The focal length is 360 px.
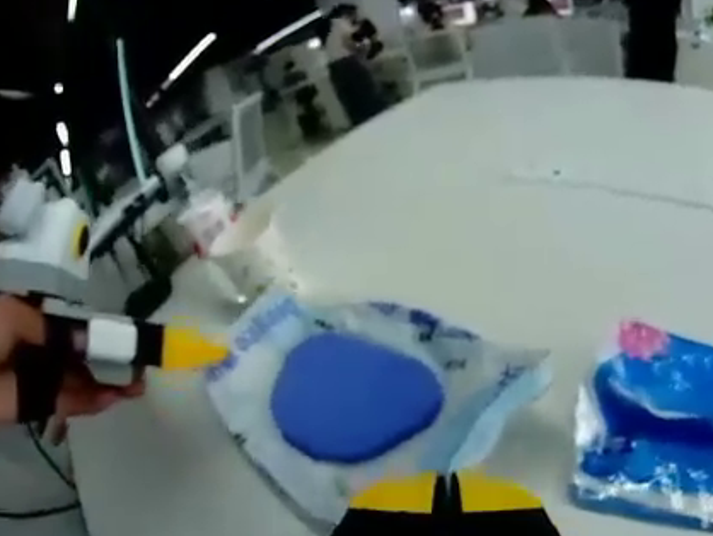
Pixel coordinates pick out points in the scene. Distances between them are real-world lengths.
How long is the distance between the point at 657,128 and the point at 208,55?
16.963 feet

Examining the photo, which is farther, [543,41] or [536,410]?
[543,41]

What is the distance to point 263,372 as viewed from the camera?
0.740 feet

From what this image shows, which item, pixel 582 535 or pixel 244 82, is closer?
pixel 582 535

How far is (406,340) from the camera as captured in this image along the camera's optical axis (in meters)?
0.193

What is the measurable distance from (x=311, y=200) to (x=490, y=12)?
3.534 meters

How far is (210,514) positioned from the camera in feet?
0.623

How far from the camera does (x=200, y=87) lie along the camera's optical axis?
4197 mm

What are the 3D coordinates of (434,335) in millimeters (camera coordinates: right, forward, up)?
(40, 185, -35)

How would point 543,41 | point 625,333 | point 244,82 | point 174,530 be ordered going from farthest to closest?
point 244,82
point 543,41
point 174,530
point 625,333

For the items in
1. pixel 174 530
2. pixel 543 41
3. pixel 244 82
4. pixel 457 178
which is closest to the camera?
pixel 174 530

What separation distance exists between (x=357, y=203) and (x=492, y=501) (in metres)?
0.405

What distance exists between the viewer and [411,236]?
0.344 m

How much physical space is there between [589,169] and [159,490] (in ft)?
1.688

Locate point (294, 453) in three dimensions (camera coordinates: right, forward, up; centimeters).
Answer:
(-3.6, 16.7, -9.2)

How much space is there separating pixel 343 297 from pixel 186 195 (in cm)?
18.1

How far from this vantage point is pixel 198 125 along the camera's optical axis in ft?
14.481

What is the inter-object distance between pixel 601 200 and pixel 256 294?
32.4 cm

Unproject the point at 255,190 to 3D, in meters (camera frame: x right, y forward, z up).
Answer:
(-0.430, 1.453, 0.325)

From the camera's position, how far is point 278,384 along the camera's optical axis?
0.675 feet

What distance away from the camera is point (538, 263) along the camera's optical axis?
24.7 centimetres

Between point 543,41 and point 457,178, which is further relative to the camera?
point 543,41

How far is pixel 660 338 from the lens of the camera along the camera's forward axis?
147 millimetres
